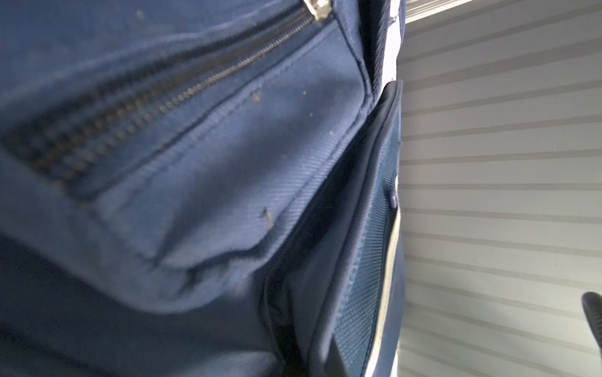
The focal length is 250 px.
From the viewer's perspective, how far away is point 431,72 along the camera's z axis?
591mm

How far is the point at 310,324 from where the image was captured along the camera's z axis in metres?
0.078

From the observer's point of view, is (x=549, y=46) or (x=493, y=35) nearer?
(x=549, y=46)

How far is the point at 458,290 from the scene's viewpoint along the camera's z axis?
0.554 meters

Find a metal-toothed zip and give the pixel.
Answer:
[149,103]

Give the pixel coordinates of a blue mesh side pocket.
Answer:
[358, 315]

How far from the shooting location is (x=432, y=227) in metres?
0.587

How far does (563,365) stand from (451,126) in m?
0.495

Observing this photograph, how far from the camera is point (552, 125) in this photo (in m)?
0.461

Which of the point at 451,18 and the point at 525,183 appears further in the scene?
the point at 451,18

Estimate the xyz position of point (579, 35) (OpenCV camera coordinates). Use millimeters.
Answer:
(509, -260, 441)

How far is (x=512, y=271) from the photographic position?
1.621 ft

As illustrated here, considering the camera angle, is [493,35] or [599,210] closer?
[599,210]

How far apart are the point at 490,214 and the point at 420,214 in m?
0.142

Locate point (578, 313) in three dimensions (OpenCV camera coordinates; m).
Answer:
(0.523, 0.220, 0.435)

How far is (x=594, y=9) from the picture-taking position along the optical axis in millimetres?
431

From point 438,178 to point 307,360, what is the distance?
0.606m

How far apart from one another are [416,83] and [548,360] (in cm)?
61.6

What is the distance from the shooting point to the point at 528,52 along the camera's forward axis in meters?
0.484
